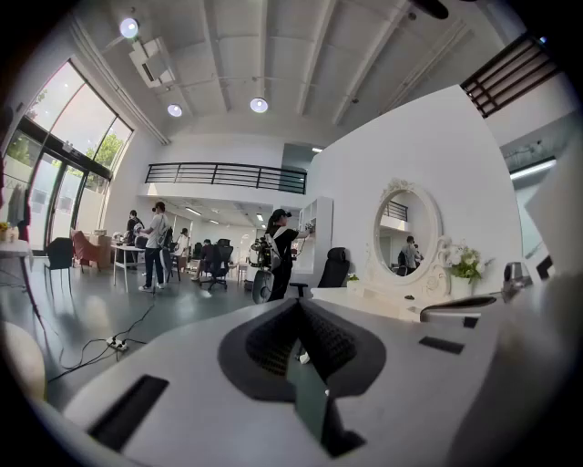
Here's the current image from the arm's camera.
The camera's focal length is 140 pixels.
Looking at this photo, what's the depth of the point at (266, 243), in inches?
65.4
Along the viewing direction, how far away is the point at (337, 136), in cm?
445.0
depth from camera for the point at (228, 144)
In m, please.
4.022
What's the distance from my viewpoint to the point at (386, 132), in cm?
91.4
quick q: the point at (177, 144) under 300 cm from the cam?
Nope.
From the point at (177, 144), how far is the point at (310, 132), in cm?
498.1
